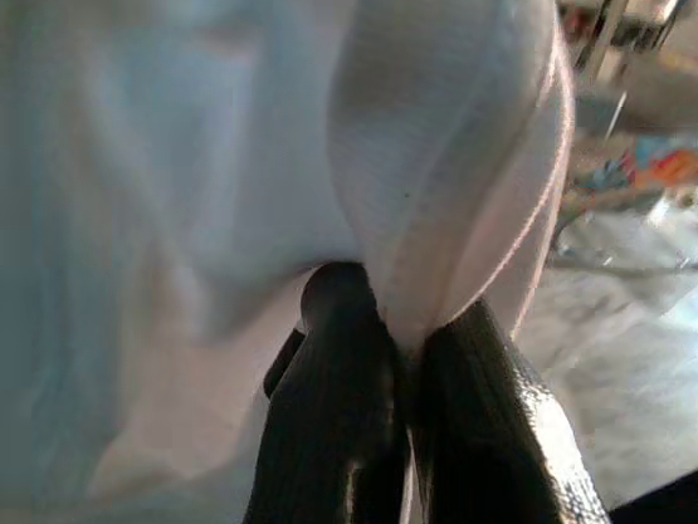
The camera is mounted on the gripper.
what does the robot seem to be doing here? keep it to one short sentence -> it seems to be gripping and handling a piece of pale fabric.
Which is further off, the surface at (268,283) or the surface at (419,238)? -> The surface at (268,283) is further away.
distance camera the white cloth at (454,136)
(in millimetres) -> 55 millimetres from the camera.
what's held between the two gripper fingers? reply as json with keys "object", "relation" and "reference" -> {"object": "pale fabric", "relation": "between", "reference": "black gripper fingers"}
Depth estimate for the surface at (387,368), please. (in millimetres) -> Around 61 millimetres.
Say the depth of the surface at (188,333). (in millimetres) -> Depth: 119 millimetres.
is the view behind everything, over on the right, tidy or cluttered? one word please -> cluttered
